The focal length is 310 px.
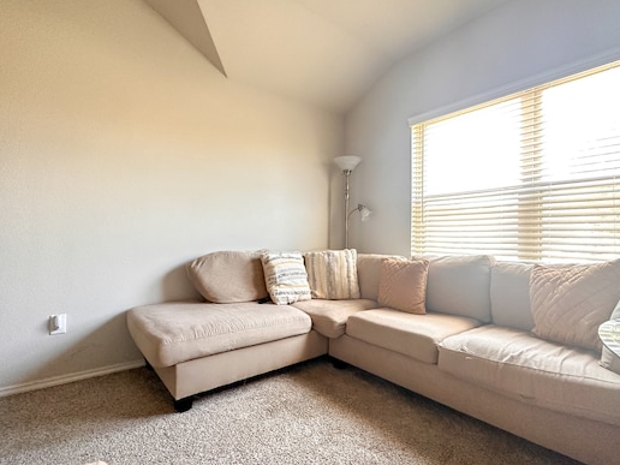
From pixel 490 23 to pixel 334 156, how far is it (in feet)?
5.92

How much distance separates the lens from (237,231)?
2.91 meters

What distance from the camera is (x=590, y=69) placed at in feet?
6.61

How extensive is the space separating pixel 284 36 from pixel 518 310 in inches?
108

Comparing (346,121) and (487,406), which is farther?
(346,121)

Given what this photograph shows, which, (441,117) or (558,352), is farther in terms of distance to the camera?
(441,117)

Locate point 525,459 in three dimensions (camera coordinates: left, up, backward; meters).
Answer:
(-0.97, -1.02, -1.40)

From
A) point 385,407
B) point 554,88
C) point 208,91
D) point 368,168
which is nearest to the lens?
point 385,407

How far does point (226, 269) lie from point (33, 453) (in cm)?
152

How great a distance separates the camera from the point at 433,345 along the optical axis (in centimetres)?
174

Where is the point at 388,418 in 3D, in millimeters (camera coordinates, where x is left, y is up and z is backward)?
(-430, -1024, -1694)

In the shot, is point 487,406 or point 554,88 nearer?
point 487,406

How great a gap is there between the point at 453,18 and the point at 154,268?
10.4ft

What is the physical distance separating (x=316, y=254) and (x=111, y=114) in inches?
78.1

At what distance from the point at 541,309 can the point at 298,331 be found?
4.88ft

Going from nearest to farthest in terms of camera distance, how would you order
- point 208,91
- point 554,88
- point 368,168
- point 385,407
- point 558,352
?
point 558,352
point 385,407
point 554,88
point 208,91
point 368,168

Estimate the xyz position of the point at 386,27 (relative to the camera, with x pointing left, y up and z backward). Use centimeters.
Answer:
(-66, 178, -272)

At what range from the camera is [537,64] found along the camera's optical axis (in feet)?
7.35

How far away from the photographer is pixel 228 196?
2868 millimetres

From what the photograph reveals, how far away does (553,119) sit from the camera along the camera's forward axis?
2.21 m

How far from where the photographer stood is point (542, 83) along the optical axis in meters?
2.22

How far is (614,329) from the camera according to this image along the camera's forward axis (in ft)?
3.57

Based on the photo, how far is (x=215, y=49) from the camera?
2569mm
